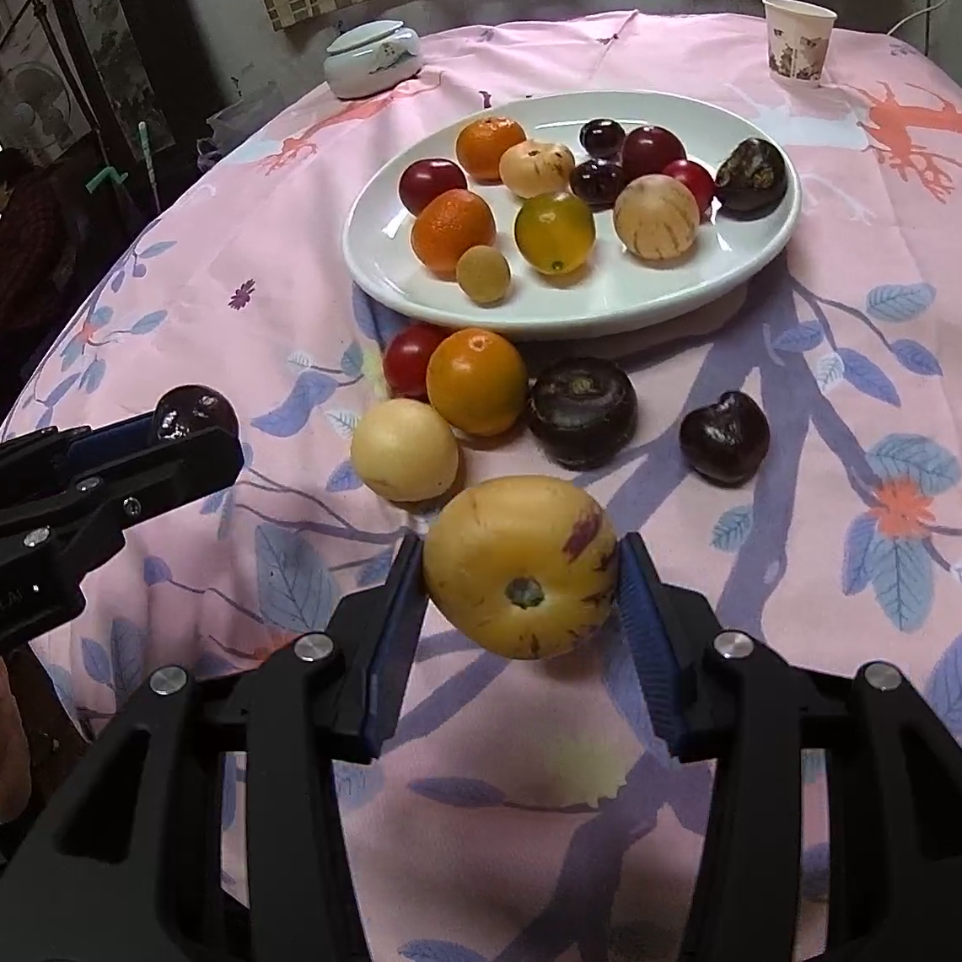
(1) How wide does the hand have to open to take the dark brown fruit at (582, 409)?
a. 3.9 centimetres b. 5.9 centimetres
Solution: a. 3.9 centimetres
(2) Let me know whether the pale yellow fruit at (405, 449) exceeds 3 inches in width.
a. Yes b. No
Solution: b. No
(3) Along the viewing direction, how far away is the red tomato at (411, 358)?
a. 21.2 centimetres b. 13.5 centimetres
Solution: a. 21.2 centimetres
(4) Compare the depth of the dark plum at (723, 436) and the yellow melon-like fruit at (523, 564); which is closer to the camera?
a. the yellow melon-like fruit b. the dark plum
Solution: a. the yellow melon-like fruit
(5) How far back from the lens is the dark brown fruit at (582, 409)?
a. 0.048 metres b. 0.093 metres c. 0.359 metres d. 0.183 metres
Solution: d. 0.183 metres
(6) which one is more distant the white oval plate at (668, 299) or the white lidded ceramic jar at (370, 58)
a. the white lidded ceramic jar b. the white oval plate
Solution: a. the white lidded ceramic jar
